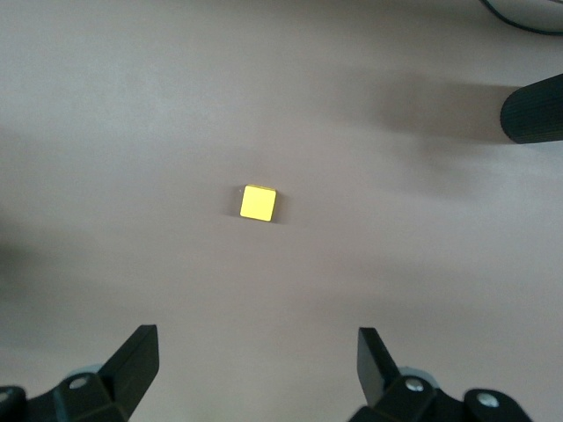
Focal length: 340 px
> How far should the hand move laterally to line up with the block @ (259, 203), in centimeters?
Roughly 2.4 centimeters to the left for the block @ (259, 203).
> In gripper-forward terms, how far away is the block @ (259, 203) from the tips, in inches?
That'd be 15.6 inches.
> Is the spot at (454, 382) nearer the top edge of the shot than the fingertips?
No.
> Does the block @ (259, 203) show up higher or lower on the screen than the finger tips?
In the shot, the block @ (259, 203) appears higher than the finger tips.
